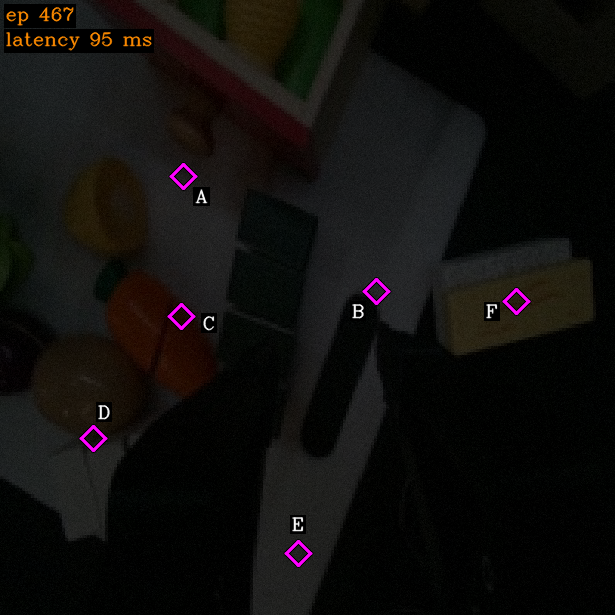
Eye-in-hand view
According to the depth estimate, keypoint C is 7.7in from the camera.
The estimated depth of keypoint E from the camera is 8.4in.
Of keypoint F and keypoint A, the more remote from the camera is keypoint A.
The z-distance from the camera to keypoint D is 7.7in.
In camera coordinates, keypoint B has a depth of 8.0in.
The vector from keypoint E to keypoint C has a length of 4.5in.
